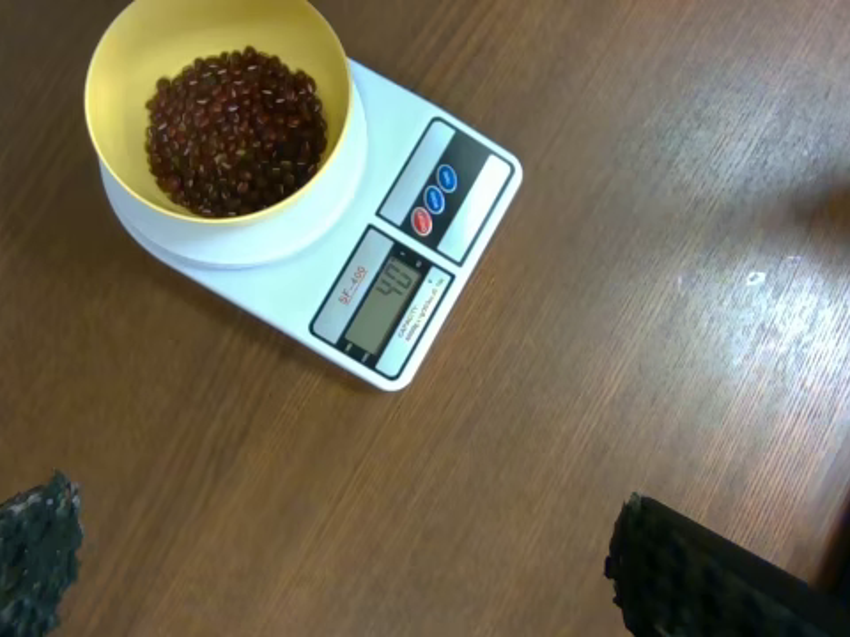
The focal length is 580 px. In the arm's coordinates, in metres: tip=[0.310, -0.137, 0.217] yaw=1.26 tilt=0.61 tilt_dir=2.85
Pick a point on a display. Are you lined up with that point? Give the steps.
Display: at (386, 296)
Spot straight below the gripper: (358, 441)
Error right in the image ≈ 0.015 m
Error up in the image ≈ 0.078 m
Image right, in the arm's axes = (cos(yaw), sin(yaw)) = (cos(1.26), sin(1.26)) = (0.306, 0.952)
Image up, in the arm's axes = (-sin(yaw), cos(yaw)) = (-0.952, 0.306)
Move = error right * image right + error up * image up = 0.015 * (0.306, 0.952) + 0.078 * (-0.952, 0.306) = (-0.070, 0.038) m
Goal = tip + move = (0.310, -0.137) + (-0.070, 0.038) = (0.240, -0.099) m
Distance to move = sqrt((-0.070)^2 + 0.038^2) = 0.080 m
Lined up (within 0.02 m)? 0.080 >= 0.02, so no
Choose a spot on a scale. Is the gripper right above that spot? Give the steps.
Scale: at (381, 108)
Spot straight below the gripper: (358, 441)
Error right in the image ≈ 0.012 m
Error up in the image ≈ 0.185 m
Image right, in the arm's axes = (cos(yaw), sin(yaw)) = (cos(1.26), sin(1.26)) = (0.306, 0.952)
Image up, in the arm's axes = (-sin(yaw), cos(yaw)) = (-0.952, 0.306)
Move = error right * image right + error up * image up = 0.012 * (0.306, 0.952) + 0.185 * (-0.952, 0.306) = (-0.172, 0.068) m
Goal = tip + move = (0.310, -0.137) + (-0.172, 0.068) = (0.138, -0.069) m
Distance to move = sqrt((-0.172)^2 + 0.068^2) = 0.185 m
Lined up (within 0.02 m)? 0.185 >= 0.02, so no
